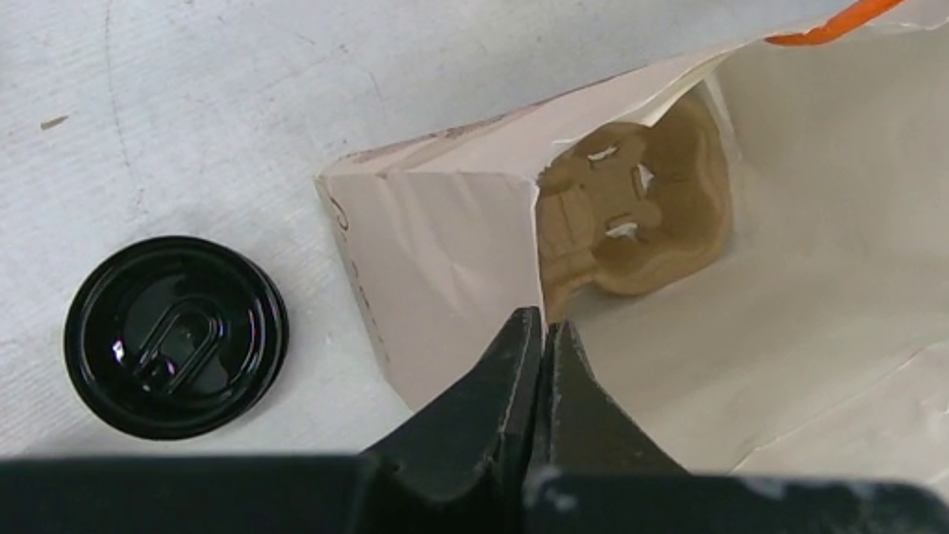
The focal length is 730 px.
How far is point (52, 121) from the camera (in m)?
0.356
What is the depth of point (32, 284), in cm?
34.5
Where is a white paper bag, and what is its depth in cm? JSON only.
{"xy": [946, 258], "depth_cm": 31.1}
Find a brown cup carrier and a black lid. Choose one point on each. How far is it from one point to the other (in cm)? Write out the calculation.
Brown cup carrier: at (636, 206), depth ≈ 40.5 cm
Black lid: at (175, 340), depth ≈ 33.2 cm
Offset across the image ≈ 22.8 cm
Depth offset = 40.5 - 33.2 = 7.3 cm
Distance = sqrt(offset across the image^2 + depth offset^2) = sqrt(22.8^2 + 7.3^2) = 23.9 cm
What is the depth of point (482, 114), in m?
0.428
